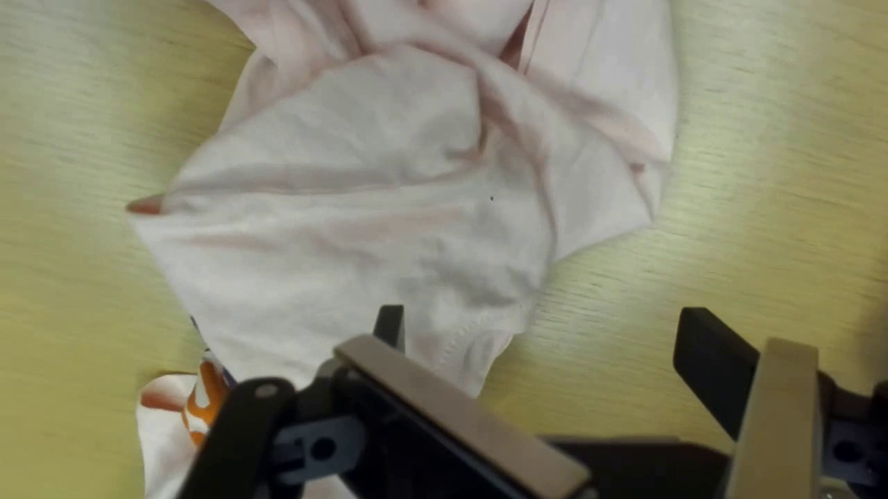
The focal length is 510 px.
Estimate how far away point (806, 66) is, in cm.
19.5
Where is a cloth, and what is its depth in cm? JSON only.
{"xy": [361, 242], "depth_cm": 19.8}
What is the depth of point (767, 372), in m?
0.11
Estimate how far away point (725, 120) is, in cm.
20.6
